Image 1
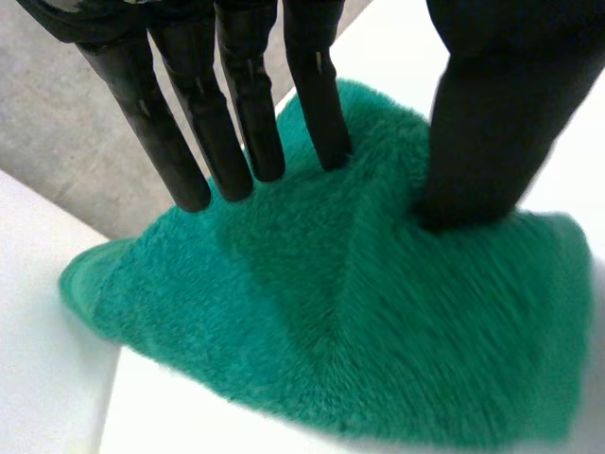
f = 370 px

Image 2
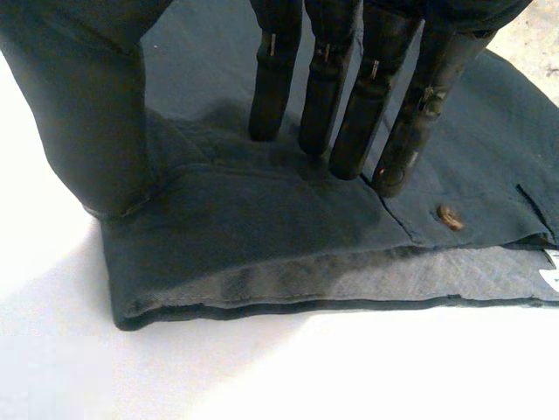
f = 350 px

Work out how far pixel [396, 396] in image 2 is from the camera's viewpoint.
5.3 inches
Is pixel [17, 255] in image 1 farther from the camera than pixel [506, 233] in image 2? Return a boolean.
true
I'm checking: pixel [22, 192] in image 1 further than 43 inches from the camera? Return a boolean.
false
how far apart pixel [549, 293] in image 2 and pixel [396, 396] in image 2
5.7 inches
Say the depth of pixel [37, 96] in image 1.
18.0 inches
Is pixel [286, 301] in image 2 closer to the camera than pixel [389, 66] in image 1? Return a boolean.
true
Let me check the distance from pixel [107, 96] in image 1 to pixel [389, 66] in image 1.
14.4 inches
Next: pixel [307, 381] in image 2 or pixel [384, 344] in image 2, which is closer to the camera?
pixel [307, 381] in image 2
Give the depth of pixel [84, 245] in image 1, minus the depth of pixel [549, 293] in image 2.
10.0 inches
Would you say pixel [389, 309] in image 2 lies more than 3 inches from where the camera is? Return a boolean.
true
